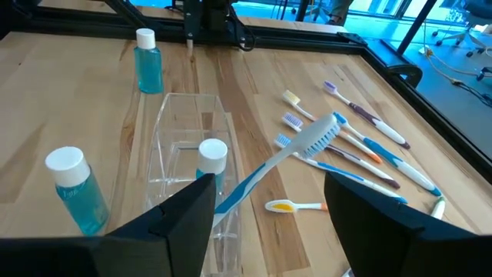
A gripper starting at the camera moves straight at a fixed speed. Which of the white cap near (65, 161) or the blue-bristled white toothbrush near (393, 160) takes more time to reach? the blue-bristled white toothbrush
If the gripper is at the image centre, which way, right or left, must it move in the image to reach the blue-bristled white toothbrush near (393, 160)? right
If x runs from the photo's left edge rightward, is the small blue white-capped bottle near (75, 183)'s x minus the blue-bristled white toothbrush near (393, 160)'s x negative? yes
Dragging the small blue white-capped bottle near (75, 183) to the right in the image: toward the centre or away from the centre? toward the centre
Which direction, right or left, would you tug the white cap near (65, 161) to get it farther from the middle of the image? left
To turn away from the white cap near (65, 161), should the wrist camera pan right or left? right
